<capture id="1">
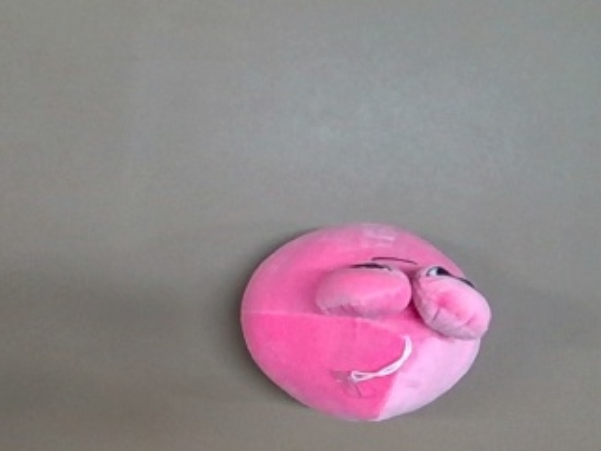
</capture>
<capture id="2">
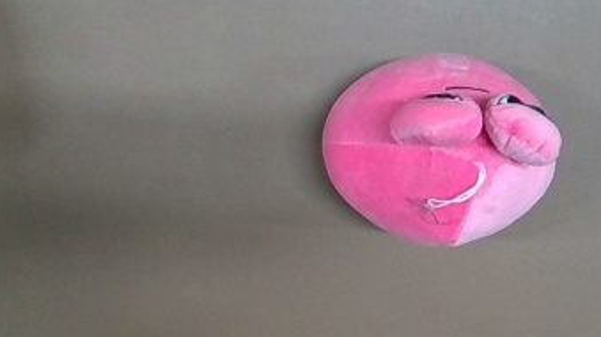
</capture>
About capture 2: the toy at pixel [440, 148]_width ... 16.2 centimeters
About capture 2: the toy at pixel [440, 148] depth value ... 47.7 centimeters
